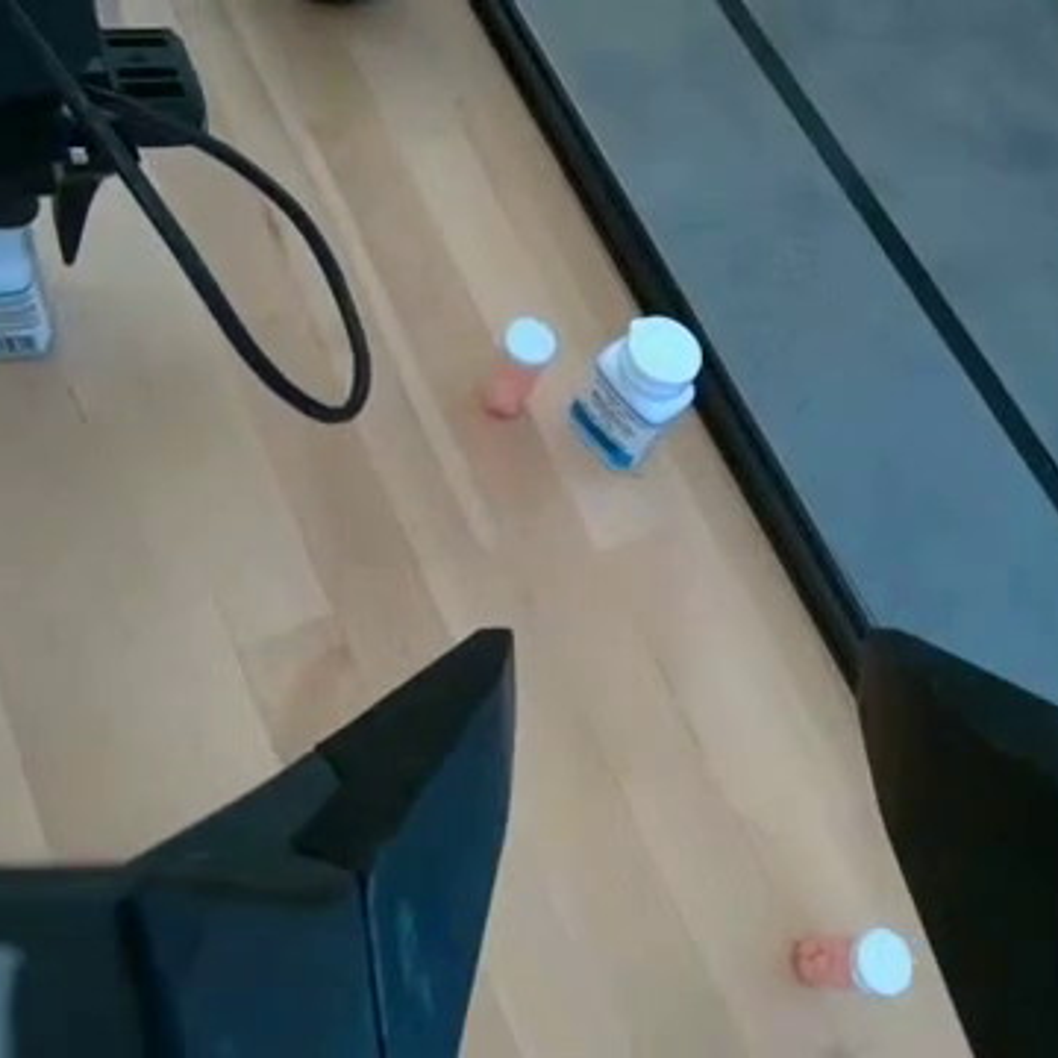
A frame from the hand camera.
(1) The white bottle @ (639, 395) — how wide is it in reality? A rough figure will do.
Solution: ~0.05m.
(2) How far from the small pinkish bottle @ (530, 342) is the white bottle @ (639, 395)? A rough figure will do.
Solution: ~0.06m.
